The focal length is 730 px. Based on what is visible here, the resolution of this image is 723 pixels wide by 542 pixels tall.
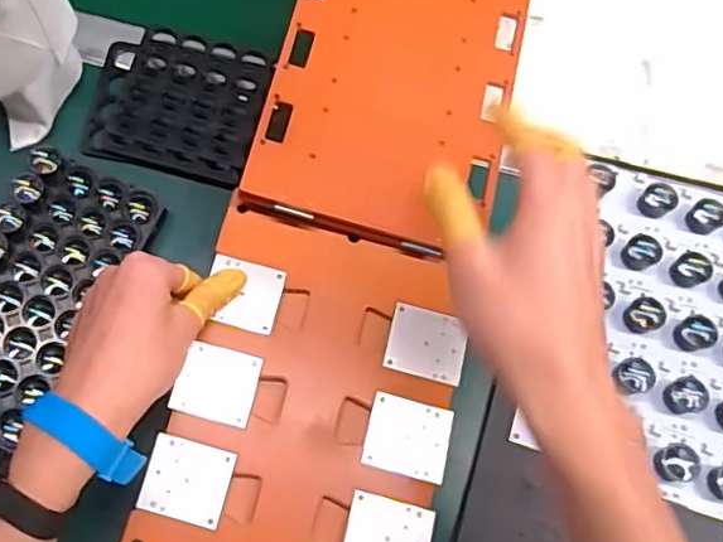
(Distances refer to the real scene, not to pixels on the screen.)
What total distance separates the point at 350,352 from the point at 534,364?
14.7 cm

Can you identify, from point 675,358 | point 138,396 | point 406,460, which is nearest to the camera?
point 138,396

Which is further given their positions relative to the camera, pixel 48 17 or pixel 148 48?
pixel 148 48

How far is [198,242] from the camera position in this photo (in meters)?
0.50

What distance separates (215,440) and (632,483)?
219mm

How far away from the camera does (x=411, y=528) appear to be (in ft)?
1.38

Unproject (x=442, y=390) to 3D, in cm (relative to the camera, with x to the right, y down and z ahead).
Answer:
(4.6, 7.3, 45.6)

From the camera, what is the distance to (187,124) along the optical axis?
0.52m

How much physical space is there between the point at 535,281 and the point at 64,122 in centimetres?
35.9

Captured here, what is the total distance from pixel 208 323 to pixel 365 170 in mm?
144

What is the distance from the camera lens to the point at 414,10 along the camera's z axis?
0.53 m

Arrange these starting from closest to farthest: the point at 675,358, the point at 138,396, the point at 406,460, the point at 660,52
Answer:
1. the point at 138,396
2. the point at 406,460
3. the point at 675,358
4. the point at 660,52

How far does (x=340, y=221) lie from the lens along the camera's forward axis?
0.47 m

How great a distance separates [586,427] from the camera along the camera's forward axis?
12.96 inches

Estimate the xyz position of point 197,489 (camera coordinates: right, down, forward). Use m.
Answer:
(-0.096, 0.127, 0.406)

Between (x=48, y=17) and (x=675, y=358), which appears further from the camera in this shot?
(x=675, y=358)

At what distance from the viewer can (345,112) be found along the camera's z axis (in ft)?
1.62

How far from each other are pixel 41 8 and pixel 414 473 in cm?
37.3

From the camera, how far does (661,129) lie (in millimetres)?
582

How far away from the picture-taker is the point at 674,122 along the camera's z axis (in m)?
0.59

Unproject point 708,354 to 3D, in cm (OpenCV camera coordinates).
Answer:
(22.2, 5.6, 51.9)

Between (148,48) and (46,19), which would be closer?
(46,19)

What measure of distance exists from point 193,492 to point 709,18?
53.6 centimetres
